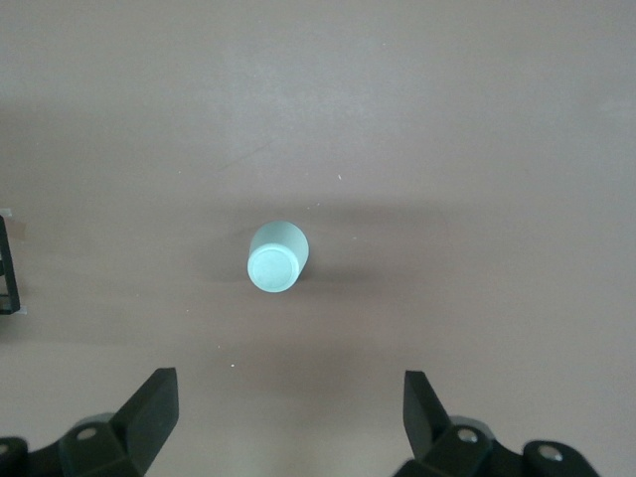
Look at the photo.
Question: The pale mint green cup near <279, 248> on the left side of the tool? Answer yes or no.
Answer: Yes.

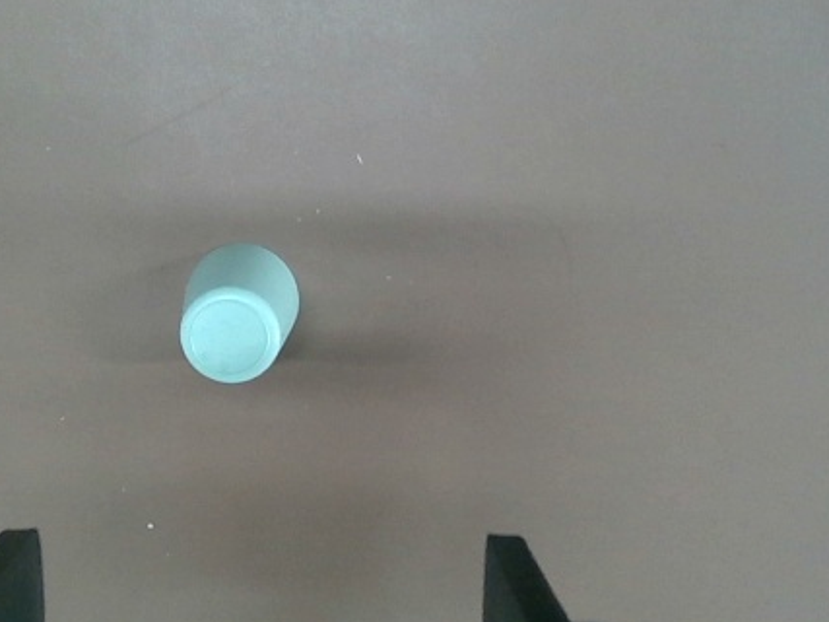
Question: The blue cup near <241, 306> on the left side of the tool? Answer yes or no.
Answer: Yes.

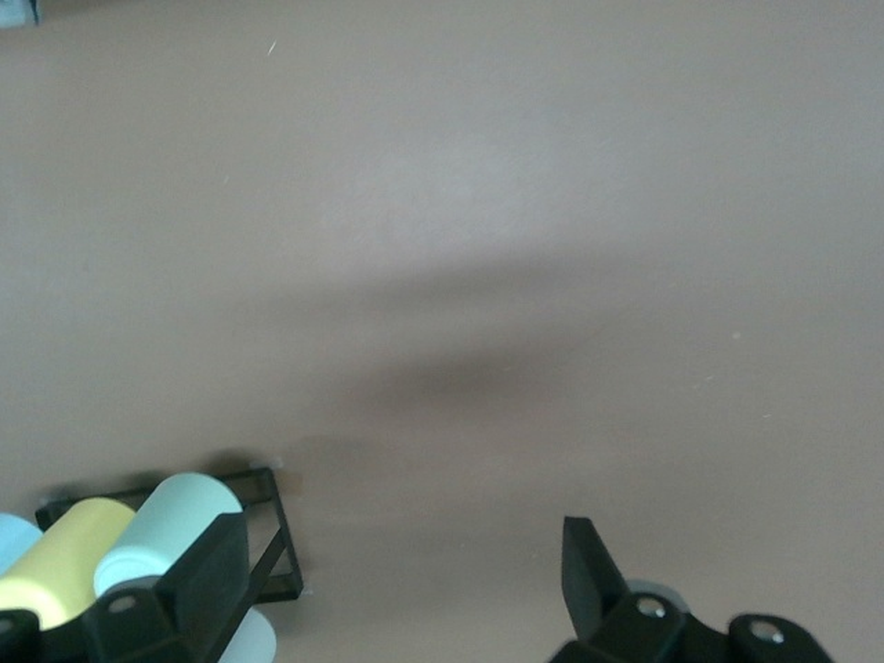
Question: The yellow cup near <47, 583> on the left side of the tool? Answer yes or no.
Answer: Yes.

